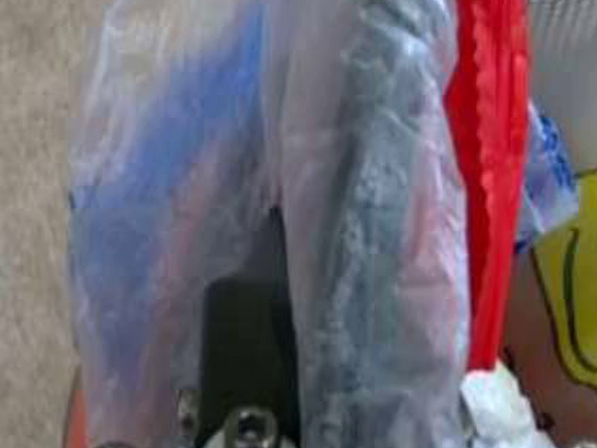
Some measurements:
How far does the camera sit from pixel (x=6, y=333)?
Answer:
Roughly 47.5 cm.
How far does the camera sit from pixel (x=27, y=234)?
Answer:
Roughly 51.4 cm.
How far does the camera sit from pixel (x=54, y=118)?
Answer:
Roughly 56.7 cm.
How far does the camera sit from pixel (x=58, y=345)?
Answer:
Roughly 48.6 cm.
How far does the camera sit from pixel (x=36, y=329)?
Answer:
Roughly 48.4 cm.
How far does the camera sit from pixel (x=53, y=30)?
Answer:
Roughly 60.6 cm.
Pixel (x=58, y=345) and pixel (x=36, y=329): distance?
Answer:
Roughly 1.8 cm.
I need the actual distance from pixel (x=53, y=30) to pixel (x=6, y=333), not the on-screen one.
Answer:
Roughly 22.9 cm.
